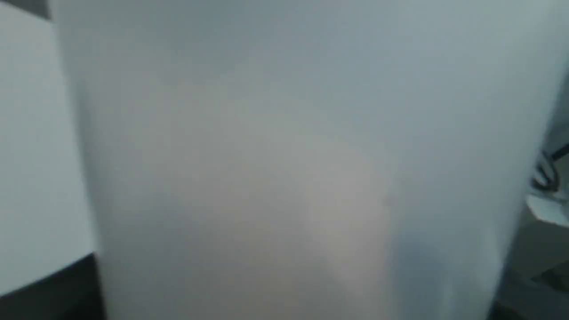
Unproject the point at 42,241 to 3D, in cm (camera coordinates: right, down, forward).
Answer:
(-16.5, 6.2, 27.2)

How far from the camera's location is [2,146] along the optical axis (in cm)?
29.5

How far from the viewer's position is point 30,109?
32.7cm

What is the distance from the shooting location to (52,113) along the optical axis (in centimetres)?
33.9

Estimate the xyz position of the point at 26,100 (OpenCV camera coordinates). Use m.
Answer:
(-0.214, -0.042, 0.330)

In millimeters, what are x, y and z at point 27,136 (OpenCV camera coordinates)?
(-202, -11, 313)

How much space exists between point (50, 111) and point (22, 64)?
2.26 inches

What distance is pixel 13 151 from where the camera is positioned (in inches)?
11.70

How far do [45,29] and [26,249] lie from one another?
0.244 meters

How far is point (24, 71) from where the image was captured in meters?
0.347

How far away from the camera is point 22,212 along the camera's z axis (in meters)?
0.275

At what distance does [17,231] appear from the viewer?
266 mm

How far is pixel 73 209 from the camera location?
298 mm

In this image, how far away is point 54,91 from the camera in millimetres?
355
